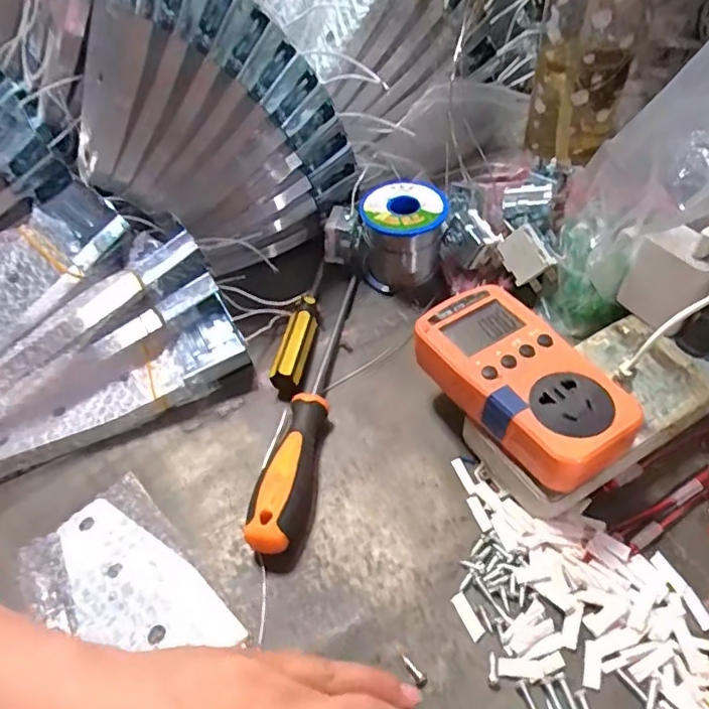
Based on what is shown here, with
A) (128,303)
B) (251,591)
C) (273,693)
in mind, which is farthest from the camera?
(128,303)

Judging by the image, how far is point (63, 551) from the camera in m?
0.312

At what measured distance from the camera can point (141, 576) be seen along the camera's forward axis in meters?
0.298

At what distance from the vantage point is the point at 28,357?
363mm

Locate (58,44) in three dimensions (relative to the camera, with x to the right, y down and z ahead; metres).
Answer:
(-0.220, -0.231, 0.430)

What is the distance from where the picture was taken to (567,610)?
29.3cm

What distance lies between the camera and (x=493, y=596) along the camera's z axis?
302 millimetres

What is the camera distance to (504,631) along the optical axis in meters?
0.285

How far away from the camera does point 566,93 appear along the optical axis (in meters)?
0.475

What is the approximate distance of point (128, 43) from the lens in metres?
0.353

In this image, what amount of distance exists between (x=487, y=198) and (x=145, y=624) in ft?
1.234

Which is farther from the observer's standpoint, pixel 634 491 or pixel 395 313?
pixel 395 313

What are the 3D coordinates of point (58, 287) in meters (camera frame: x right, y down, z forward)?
(-0.200, -0.045, 0.392)

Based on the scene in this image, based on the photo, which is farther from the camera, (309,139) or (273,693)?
(309,139)

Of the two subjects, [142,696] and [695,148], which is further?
[695,148]

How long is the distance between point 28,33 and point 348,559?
472 millimetres

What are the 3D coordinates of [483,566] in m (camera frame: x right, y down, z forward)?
(0.070, 0.114, 0.311)

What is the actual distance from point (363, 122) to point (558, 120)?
0.544 ft

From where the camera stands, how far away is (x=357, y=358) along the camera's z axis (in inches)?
16.43

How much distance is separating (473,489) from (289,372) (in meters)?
0.141

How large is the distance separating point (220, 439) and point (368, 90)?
30.4 cm

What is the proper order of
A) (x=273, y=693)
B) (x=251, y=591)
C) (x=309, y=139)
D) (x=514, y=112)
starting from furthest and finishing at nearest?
1. (x=514, y=112)
2. (x=309, y=139)
3. (x=251, y=591)
4. (x=273, y=693)

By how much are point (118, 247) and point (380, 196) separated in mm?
199
